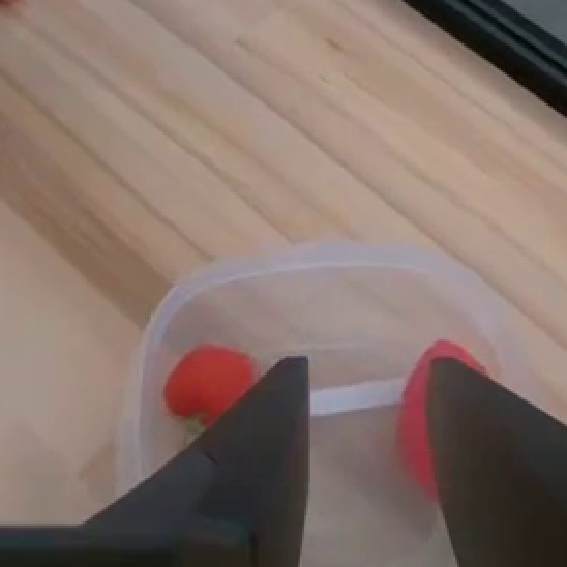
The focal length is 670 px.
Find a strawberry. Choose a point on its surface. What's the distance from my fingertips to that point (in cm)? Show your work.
Where the fingertips would meet: pixel (379, 377), depth ≈ 10.9 cm
Strawberry: pixel (210, 379), depth ≈ 28.4 cm
Forward = object depth - fingertip depth = 28.4 - 10.9 = 17.5 cm
Right of the fingertips ≈ -5.5 cm
Down from the fingertips ≈ 3.1 cm
Distance = √(forward² + right² + down²) = √(17.5² + (-5.5)² + 3.1²) = 18.6 cm
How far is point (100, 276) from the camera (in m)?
0.335
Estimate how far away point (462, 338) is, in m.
0.348
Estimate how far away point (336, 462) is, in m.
0.310
